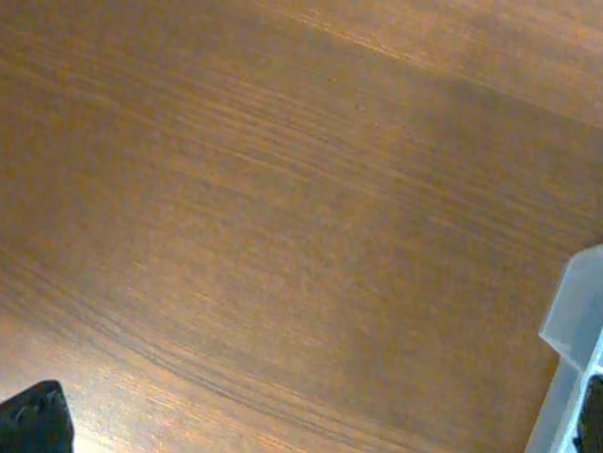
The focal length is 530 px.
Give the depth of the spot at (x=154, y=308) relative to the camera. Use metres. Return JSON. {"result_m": 0.385}
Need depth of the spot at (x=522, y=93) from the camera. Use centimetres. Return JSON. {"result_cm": 36.0}
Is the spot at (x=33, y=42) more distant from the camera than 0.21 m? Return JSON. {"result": true}
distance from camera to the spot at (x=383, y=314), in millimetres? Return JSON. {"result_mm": 363}
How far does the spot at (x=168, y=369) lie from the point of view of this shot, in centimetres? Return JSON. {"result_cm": 38.0}
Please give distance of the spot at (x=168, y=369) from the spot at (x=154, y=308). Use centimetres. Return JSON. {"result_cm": 4.5}
